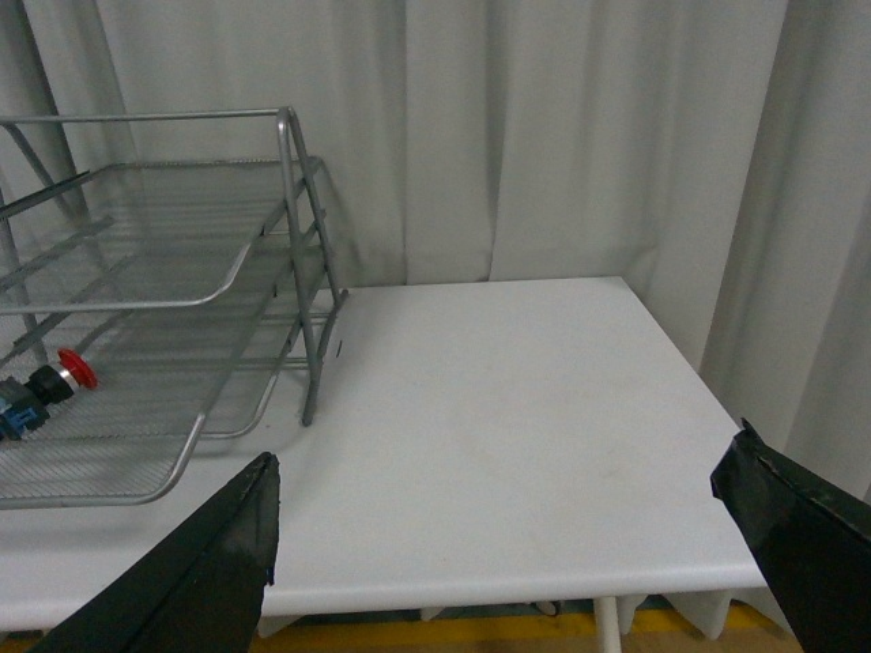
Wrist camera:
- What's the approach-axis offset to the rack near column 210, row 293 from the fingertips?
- 10.6 in
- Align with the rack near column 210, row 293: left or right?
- left
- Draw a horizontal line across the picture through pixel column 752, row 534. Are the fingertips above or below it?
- above
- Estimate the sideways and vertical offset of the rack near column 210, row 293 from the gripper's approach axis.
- left by 6.7 in and down by 3.8 in
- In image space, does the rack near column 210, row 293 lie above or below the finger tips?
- above
